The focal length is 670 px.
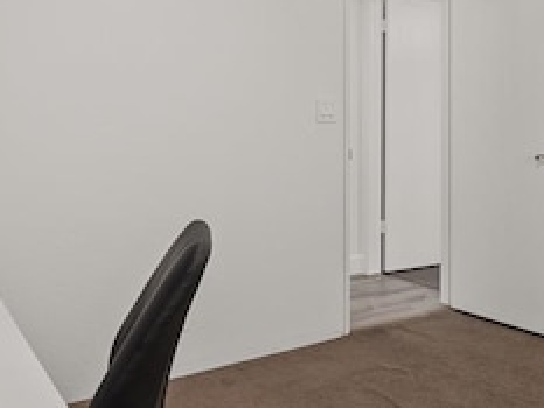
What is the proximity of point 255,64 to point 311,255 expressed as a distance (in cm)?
98

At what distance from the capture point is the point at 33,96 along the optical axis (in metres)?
2.64

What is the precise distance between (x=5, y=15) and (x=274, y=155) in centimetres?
128

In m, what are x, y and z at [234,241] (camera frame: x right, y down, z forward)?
(-0.15, 0.15, 3.15)

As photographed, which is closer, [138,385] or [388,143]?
[138,385]

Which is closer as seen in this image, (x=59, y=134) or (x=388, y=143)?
(x=59, y=134)

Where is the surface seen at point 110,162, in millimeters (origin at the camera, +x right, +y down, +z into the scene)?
(-634, -186, 2819)

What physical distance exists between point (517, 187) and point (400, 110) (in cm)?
156

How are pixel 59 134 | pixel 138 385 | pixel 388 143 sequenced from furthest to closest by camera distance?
pixel 388 143
pixel 59 134
pixel 138 385

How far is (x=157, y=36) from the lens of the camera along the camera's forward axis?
9.38 ft

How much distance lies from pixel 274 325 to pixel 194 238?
2101 mm

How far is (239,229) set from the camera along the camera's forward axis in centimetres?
315

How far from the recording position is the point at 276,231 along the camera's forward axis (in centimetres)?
326

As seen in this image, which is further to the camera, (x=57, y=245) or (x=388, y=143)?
(x=388, y=143)

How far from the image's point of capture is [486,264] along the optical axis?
3642 mm

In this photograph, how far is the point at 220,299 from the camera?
3.14 metres

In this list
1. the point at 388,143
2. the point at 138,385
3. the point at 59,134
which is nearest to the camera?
the point at 138,385

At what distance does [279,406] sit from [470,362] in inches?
37.2

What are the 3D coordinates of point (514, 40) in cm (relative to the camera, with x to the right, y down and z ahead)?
(128, -86, 333)

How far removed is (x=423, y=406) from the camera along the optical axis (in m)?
2.66

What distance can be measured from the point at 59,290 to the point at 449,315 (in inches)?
83.4

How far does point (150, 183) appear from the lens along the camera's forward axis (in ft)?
9.55

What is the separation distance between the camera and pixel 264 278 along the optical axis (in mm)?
3251
